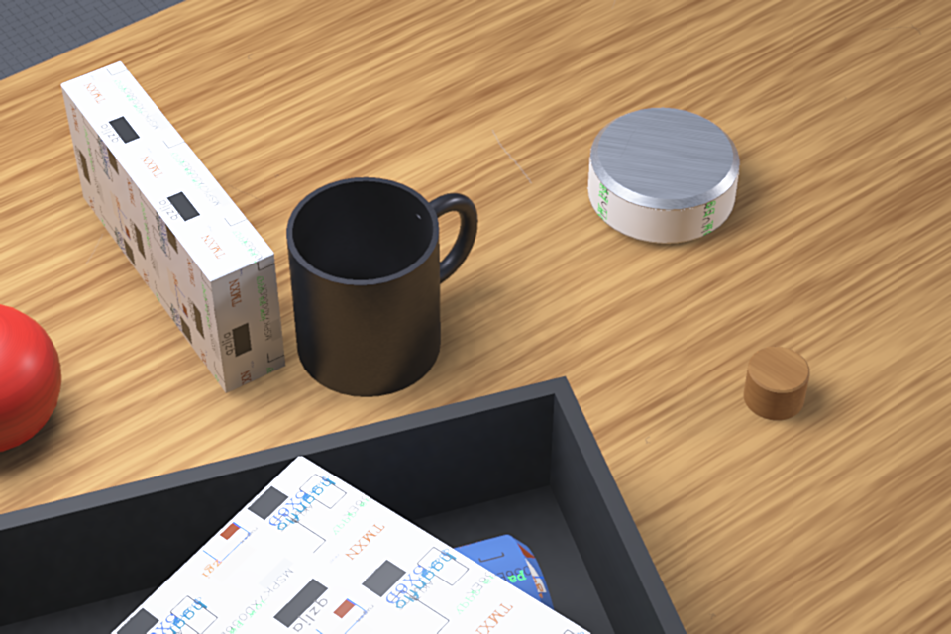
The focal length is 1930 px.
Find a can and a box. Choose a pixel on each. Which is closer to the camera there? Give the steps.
Can: at (663, 175), depth ≈ 108.6 cm
Box: at (176, 227), depth ≈ 98.2 cm
Compare the depths: 98.2 < 108.6
Answer: box
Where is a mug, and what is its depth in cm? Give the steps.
Location: (378, 314)
Opposite edges: (349, 394), (391, 180)
Apparent size = √((391 − 349)² + (394 − 180)²) = 218 px
Physical size ≈ 11.5 cm
Distance = focal length × physical size ÷ apparent size = 1930 × 11.5 ÷ 218 = 101.8 cm
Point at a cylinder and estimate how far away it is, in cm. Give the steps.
Location: (776, 382)
Opposite edges: (769, 419), (783, 347)
Apparent size = √((783 − 769)² + (419 − 347)²) = 73 px
Physical size ≈ 3.9 cm
Distance = focal length × physical size ÷ apparent size = 1930 × 3.9 ÷ 73 = 103.1 cm
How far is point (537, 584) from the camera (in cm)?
85.1
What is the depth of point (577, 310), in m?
1.064
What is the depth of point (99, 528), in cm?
89.0
